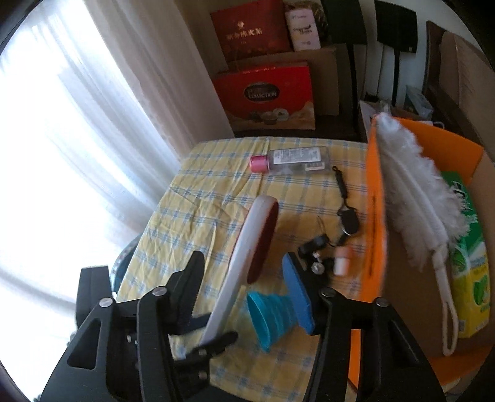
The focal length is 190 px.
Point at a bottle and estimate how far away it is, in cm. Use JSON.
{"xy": [313, 159], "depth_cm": 24.3}
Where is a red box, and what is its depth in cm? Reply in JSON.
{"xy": [267, 96], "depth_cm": 50.3}
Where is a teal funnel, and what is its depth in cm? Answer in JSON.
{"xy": [272, 313], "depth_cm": 14.0}
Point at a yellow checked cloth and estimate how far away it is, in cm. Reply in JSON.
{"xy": [201, 212], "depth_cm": 29.3}
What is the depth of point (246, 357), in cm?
16.3
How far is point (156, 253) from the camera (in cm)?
27.4
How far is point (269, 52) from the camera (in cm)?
43.2
